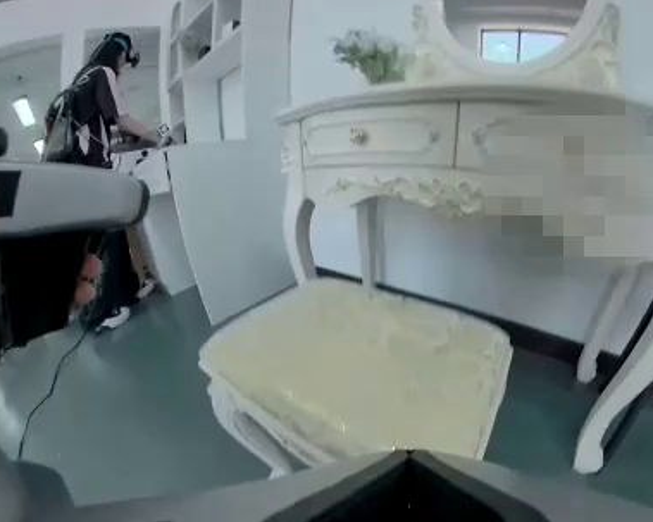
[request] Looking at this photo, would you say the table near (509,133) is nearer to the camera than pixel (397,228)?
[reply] Yep
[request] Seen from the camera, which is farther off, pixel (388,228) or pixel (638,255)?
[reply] Pixel (388,228)
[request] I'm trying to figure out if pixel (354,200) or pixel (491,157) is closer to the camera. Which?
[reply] Pixel (491,157)
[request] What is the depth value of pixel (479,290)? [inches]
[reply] Approximately 34.5 inches
